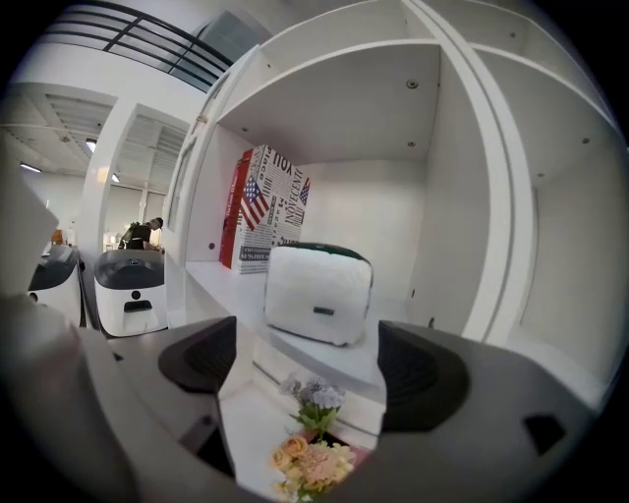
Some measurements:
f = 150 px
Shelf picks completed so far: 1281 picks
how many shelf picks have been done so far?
1281 shelf picks have been completed so far.
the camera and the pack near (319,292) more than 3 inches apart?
yes
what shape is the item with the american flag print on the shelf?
tall rectangular box
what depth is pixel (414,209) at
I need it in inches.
It's about 10.2 inches away.
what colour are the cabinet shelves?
white
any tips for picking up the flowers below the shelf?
grip gently, don't crush the petals
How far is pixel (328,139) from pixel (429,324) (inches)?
That's roughly 13.9 inches.
